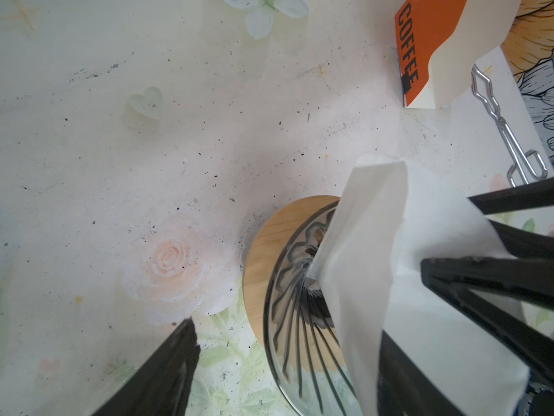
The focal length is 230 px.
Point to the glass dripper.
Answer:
[293, 324]

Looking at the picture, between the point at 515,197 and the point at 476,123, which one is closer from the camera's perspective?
the point at 515,197

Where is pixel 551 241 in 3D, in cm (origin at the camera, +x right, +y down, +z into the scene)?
(13.2, 1.5, 11.1)

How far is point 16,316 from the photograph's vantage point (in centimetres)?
22.1

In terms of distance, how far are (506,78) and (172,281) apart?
55.6 cm

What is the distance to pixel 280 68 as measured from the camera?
0.928 ft

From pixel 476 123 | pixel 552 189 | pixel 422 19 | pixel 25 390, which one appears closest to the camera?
pixel 552 189

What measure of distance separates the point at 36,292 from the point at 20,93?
0.591 feet

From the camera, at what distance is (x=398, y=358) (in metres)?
0.072

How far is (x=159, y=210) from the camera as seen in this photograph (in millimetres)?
249

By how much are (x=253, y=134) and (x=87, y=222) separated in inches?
7.49

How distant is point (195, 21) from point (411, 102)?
28.4cm

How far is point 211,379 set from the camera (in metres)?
0.256

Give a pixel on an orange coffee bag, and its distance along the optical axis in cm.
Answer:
[419, 47], 27.4 cm

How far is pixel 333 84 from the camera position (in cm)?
29.7

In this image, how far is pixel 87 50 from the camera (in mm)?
239

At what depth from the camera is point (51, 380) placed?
0.741ft

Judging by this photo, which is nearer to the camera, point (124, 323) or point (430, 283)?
point (430, 283)

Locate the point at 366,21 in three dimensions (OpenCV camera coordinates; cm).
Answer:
(12.3, -23.9, 31.1)
